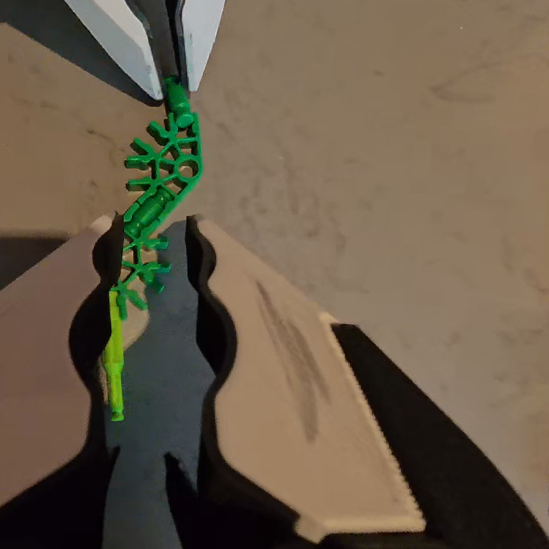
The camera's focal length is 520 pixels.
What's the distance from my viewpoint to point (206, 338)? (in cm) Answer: 11.1 cm
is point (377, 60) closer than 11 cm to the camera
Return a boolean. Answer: False
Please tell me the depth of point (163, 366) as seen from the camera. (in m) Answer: 0.152 m
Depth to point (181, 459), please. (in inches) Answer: 5.8 in
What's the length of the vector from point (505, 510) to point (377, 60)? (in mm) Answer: 160 mm
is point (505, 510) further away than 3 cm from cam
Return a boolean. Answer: True
